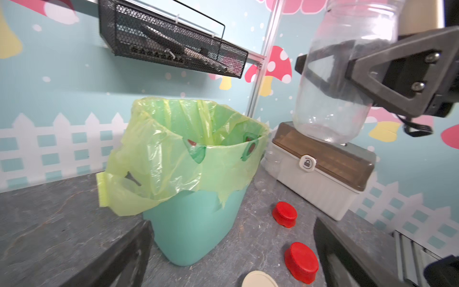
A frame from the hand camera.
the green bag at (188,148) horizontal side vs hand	left
